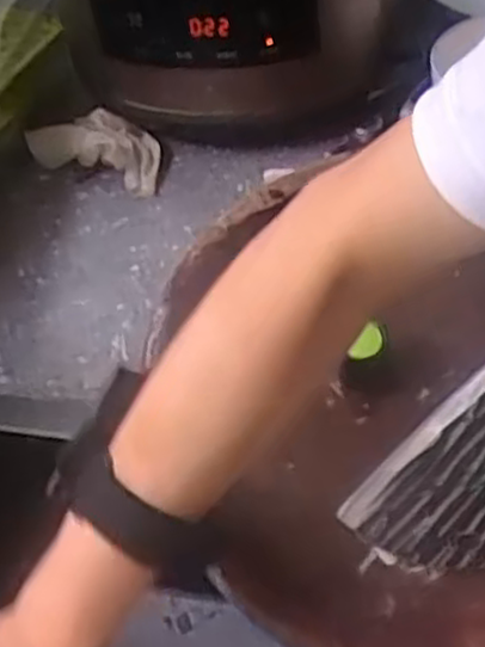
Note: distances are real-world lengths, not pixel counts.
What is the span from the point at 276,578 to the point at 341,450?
8.2 centimetres

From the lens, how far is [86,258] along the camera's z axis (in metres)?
0.670

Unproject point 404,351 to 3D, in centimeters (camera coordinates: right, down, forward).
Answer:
(9.5, 1.6, 52.1)

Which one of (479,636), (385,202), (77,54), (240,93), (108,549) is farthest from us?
(77,54)

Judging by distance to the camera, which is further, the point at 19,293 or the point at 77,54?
the point at 77,54

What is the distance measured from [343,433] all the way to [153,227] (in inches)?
9.97

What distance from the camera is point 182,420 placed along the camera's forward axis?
14.48 inches

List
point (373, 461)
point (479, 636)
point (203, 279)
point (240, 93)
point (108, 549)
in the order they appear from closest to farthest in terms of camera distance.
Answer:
1. point (108, 549)
2. point (479, 636)
3. point (373, 461)
4. point (203, 279)
5. point (240, 93)

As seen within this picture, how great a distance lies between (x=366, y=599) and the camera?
0.451 m

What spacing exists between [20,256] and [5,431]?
14.7 cm

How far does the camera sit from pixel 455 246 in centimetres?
34.8

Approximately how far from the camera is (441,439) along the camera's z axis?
1.611 ft

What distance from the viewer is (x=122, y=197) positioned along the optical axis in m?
0.705

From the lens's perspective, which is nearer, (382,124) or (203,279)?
(203,279)

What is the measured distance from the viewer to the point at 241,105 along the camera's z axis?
66.4 cm

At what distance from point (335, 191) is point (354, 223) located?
0.070ft

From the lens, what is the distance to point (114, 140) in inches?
27.71

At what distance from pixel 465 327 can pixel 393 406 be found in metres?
0.064

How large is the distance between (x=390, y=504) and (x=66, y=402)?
22.8 cm

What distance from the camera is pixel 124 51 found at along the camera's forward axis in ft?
2.053

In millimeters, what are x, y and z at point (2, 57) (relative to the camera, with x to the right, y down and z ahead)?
(-188, -209, 690)

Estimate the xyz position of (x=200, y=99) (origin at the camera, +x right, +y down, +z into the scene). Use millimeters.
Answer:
(-32, -168, 656)

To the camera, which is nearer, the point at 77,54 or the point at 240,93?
the point at 240,93
